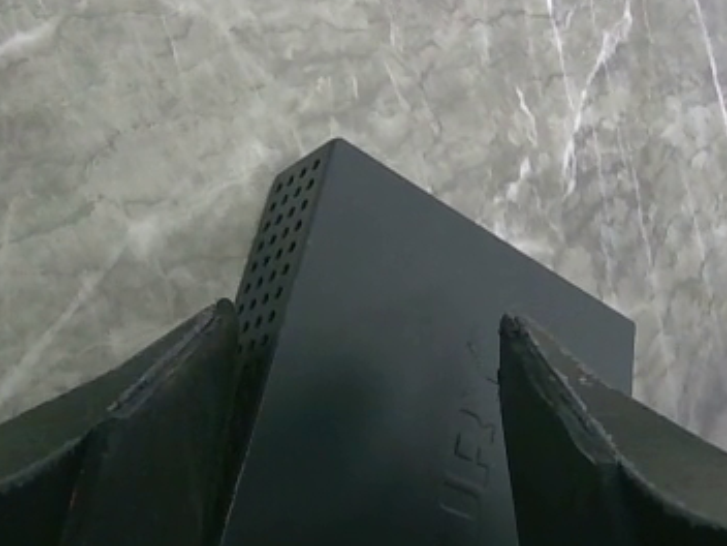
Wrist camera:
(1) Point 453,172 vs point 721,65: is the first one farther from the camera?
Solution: No.
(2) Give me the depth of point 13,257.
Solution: About 5.8in.
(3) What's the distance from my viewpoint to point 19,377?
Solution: About 5.6in.
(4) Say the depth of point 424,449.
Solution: About 6.1in.
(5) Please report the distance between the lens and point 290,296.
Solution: About 5.8in.
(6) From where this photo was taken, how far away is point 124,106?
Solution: About 6.6in.
